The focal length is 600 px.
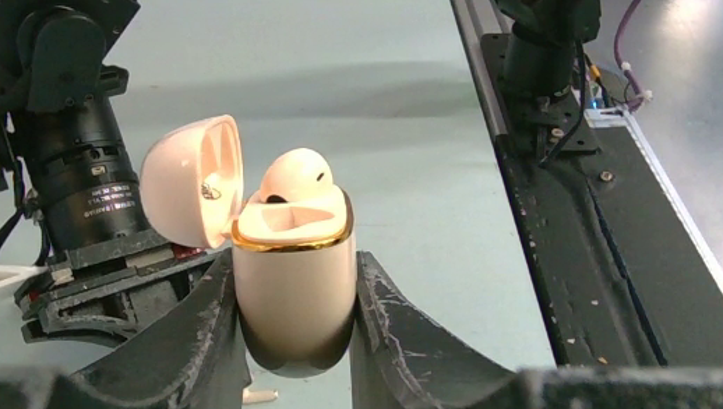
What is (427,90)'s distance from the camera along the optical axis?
0.610 m

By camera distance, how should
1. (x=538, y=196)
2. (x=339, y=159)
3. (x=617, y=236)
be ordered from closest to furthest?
1. (x=617, y=236)
2. (x=538, y=196)
3. (x=339, y=159)

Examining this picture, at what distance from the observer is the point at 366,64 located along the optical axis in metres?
0.639

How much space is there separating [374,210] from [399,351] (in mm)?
404

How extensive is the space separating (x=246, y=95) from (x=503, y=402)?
585 millimetres

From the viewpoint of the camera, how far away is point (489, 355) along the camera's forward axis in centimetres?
39.8

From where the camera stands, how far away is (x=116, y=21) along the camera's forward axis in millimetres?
292

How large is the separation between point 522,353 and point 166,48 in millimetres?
496

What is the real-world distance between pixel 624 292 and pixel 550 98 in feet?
0.679

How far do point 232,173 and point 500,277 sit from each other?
0.341m

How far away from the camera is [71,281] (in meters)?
0.288

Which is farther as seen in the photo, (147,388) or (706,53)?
(706,53)

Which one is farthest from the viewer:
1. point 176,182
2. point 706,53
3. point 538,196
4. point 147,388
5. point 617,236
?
point 706,53

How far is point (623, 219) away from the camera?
0.478 m

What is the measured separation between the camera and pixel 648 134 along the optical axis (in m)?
0.557

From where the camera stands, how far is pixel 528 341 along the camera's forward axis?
0.405m

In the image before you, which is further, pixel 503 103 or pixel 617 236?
pixel 503 103

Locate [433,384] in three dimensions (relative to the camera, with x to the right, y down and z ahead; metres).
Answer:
(0.008, 0.020, 0.070)

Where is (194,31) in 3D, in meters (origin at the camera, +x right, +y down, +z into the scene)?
(-0.197, -0.203, 0.686)

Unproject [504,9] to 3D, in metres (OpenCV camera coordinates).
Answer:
(0.121, -0.167, 0.519)

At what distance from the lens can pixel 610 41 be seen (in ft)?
2.200

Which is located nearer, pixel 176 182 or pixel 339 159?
pixel 176 182

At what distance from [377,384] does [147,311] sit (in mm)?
262
